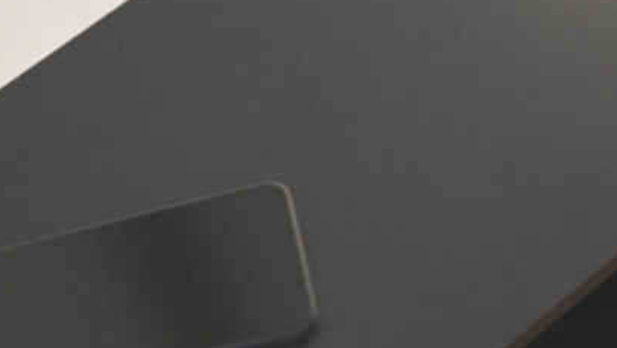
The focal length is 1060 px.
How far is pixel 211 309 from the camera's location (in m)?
0.406

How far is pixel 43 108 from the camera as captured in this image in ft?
1.636

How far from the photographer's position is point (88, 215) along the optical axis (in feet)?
1.492

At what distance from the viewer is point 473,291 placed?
40.3 cm

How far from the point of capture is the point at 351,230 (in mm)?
429

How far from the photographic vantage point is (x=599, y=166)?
1.406 ft

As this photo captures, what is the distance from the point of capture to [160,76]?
498 mm
